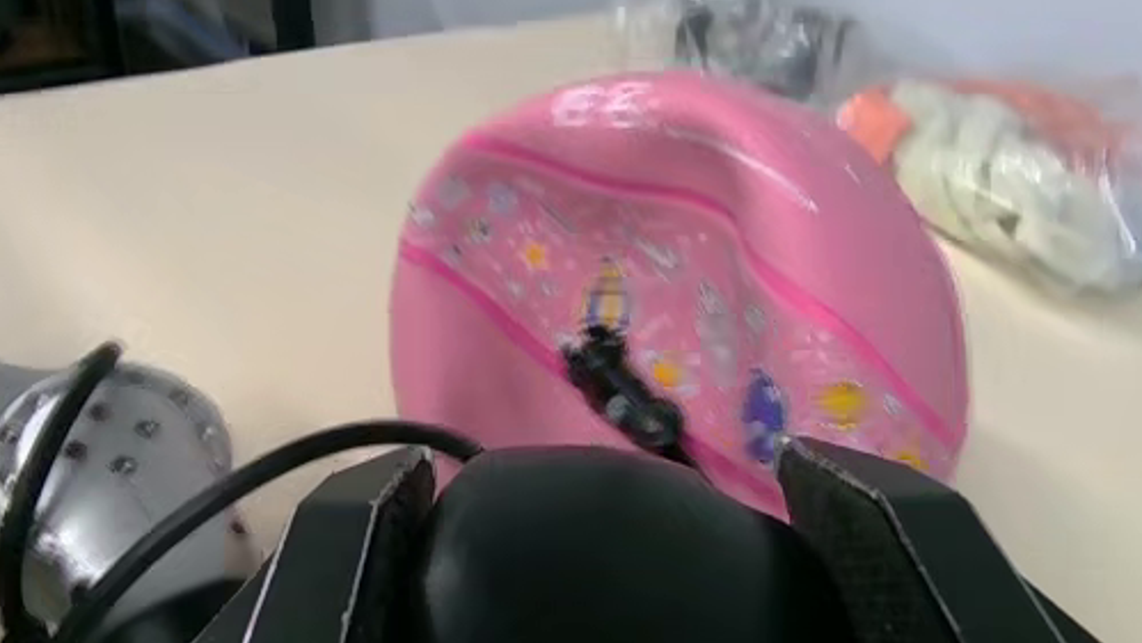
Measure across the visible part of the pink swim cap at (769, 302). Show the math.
Actual span ≈ 16.7 cm
Edge pixels: (409, 215), (965, 350)
Span in pixels = √((965 − 409)² + (350 − 215)²) = 572 px
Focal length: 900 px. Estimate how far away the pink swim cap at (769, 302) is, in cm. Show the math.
Depth = focal length × actual span / span in pixels = 900 × 16.7 / 572 = 26.3 cm
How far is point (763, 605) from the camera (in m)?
0.073
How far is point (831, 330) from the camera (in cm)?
21.6
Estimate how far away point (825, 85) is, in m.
0.649
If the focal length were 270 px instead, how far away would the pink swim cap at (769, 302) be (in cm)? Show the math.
Depth = focal length × actual span / span in pixels = 270 × 16.7 / 572 = 7.9 cm
